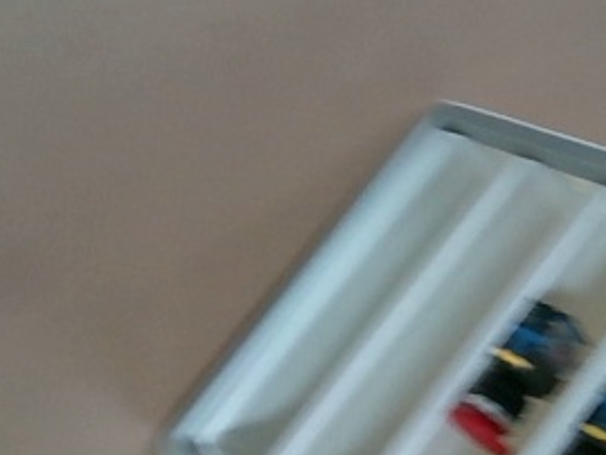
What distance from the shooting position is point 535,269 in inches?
17.59

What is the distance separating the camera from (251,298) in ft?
1.802

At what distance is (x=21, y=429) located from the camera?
19.64 inches

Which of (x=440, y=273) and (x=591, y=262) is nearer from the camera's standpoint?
(x=591, y=262)

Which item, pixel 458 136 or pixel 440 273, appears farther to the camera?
pixel 458 136

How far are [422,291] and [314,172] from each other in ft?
0.342

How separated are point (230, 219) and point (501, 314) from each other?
0.172 m

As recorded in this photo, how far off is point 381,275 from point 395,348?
6.4cm

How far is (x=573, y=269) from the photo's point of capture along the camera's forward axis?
459mm

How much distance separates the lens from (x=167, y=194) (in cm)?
49.7

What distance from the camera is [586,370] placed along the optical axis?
39.3 centimetres

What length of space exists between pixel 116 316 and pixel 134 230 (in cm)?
5.2

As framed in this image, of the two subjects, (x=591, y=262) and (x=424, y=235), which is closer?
(x=591, y=262)

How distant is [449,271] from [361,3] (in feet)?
0.546

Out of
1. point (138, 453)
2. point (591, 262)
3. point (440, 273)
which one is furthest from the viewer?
point (138, 453)

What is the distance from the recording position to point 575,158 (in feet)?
1.546

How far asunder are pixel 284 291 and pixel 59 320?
0.460ft

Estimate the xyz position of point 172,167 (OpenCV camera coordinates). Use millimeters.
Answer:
(-72, -33, 492)

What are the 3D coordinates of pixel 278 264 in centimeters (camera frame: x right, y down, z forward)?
(-1.5, 2.4, 55.2)

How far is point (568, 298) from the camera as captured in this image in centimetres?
45.4

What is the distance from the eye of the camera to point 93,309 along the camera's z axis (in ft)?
1.630

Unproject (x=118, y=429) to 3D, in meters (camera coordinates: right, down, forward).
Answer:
(-0.111, 0.122, 0.533)

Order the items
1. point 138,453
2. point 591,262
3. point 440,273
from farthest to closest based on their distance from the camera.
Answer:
point 138,453, point 440,273, point 591,262
